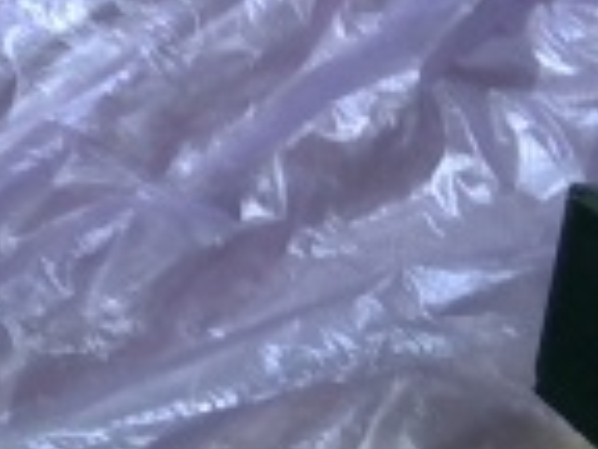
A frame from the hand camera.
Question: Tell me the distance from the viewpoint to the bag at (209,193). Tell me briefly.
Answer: About 108 mm.

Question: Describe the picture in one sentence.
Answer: A close-up of shiny, crumpled, pale purple plastic film, with a dark, straight-edged shape at the right edge.

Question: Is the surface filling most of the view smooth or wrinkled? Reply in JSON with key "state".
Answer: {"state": "wrinkled"}

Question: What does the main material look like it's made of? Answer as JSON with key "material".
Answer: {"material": "plastic"}

